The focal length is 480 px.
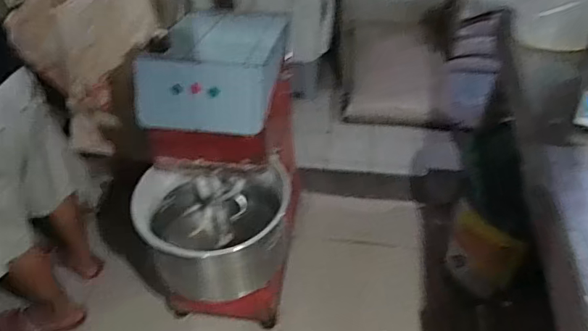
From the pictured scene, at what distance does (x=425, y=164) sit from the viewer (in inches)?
81.80

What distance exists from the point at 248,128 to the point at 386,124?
117.4cm

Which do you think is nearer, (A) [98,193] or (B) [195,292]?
(B) [195,292]

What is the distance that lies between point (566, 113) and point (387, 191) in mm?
912

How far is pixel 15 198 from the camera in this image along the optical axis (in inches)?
48.85

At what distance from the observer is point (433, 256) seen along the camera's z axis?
1.72 meters

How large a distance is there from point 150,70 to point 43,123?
415mm

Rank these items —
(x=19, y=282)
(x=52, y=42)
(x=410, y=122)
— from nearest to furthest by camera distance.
1. (x=52, y=42)
2. (x=19, y=282)
3. (x=410, y=122)

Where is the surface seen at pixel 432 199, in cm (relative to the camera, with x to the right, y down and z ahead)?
(54.1, 13.2, 188.3)

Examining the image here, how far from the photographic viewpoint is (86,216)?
1682mm

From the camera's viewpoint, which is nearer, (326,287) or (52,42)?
(52,42)

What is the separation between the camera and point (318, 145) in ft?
7.83

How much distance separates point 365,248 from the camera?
5.341ft

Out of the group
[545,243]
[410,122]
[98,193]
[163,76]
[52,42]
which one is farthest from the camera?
[410,122]

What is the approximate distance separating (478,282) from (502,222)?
212 mm

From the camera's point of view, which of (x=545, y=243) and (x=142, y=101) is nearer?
(x=545, y=243)

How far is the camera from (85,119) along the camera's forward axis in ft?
5.61

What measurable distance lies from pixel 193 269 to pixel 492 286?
0.87 meters

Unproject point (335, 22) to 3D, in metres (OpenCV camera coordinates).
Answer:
(0.207, -0.713, 2.385)

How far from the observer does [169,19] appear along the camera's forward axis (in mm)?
1455

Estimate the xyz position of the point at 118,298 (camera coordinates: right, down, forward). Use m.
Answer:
(-0.594, 0.451, 1.659)

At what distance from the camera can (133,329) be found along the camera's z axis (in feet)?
5.17

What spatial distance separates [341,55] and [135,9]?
4.317 ft
